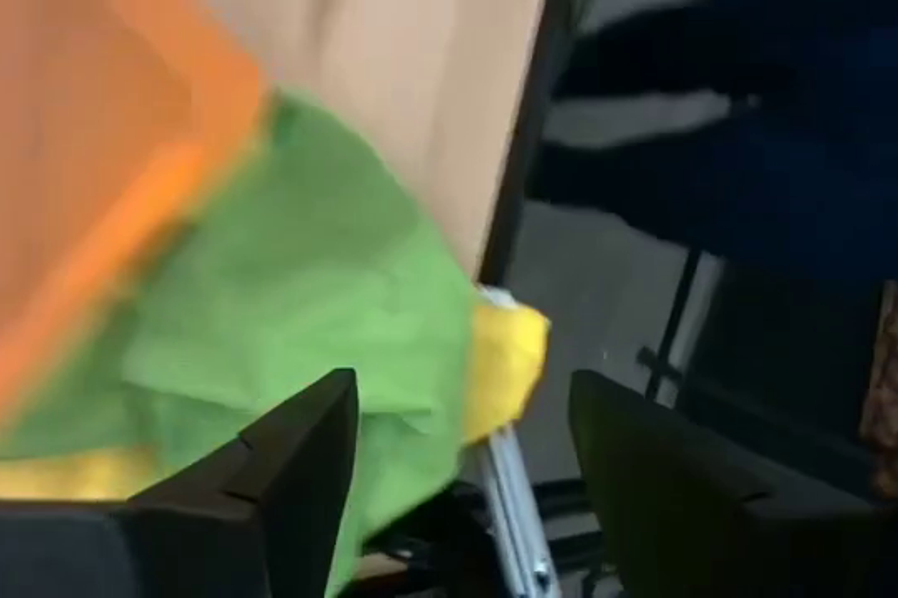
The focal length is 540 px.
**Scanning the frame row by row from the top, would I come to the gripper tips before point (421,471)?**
Yep.

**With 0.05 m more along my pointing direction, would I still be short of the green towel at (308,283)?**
Yep.

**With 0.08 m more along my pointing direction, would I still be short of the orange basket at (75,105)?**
Yep.

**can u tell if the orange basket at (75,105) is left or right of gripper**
left

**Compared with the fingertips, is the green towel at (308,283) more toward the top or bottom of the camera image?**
Top.

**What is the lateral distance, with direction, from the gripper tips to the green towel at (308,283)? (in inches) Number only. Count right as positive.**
-2.3

